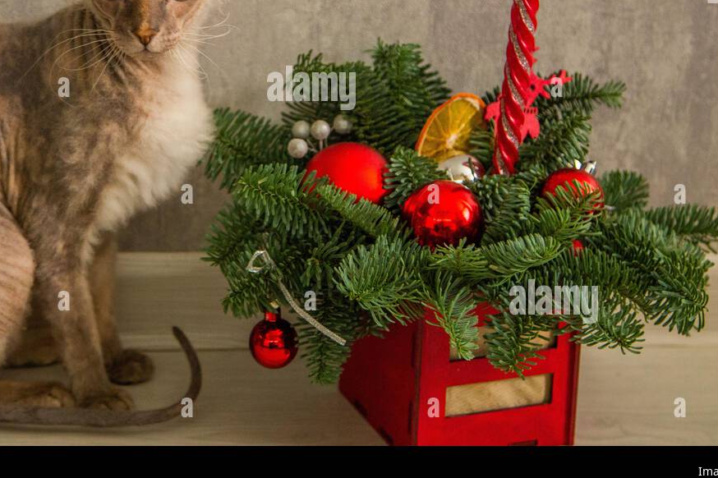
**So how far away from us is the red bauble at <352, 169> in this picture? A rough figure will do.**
99 cm

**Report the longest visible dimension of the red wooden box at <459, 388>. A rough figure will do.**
16 cm

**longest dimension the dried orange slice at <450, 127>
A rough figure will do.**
6 cm

